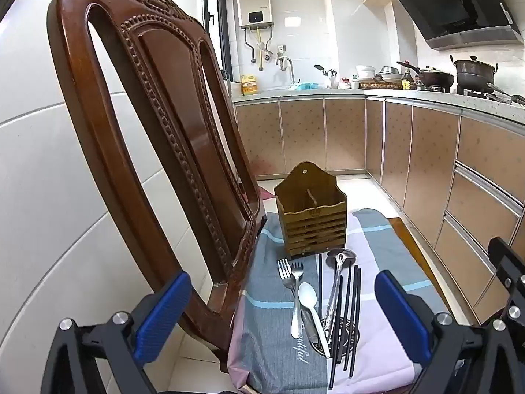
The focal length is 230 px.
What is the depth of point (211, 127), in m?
0.395
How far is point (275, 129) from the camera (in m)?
1.940
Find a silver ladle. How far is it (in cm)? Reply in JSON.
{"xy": [339, 264], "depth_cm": 46.3}
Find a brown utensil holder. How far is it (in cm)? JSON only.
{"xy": [311, 216], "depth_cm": 47.2}
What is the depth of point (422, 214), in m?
1.093
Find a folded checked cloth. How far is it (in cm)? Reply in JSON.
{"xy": [267, 326], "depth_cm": 35.9}
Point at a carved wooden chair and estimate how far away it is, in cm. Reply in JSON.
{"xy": [165, 129], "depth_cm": 25.4}
